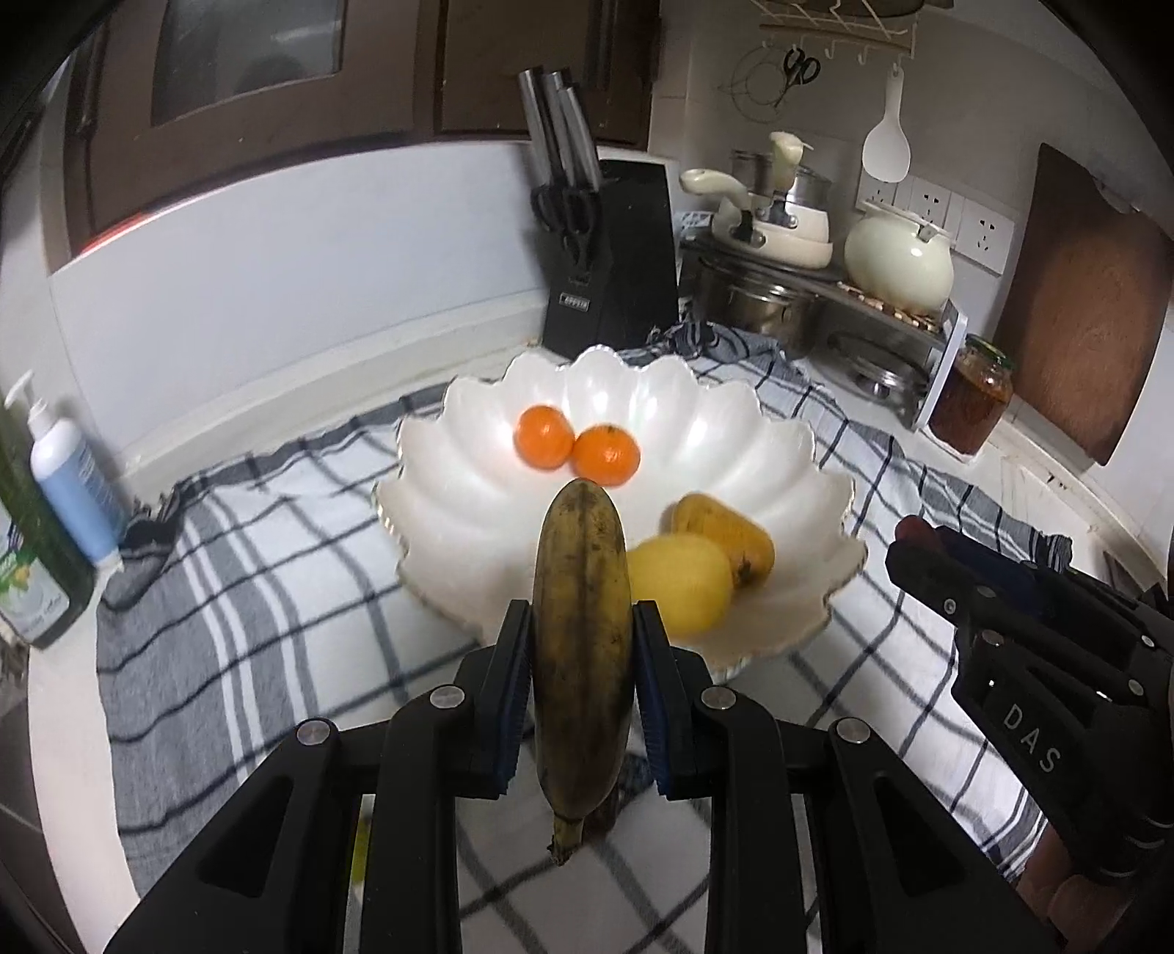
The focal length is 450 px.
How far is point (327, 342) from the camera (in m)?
0.371
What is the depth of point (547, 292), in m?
0.519
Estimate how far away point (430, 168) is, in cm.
33.2
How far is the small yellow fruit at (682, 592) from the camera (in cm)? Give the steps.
Real size ~ 5.3 cm
Edges: (673, 533), (690, 639)
Size in the image = sqrt((690 - 673)**2 + (639 - 533)**2) = 107 px
Distance = focal length * real size / size in the image = 450 * 5.3 / 107 = 22.3 cm
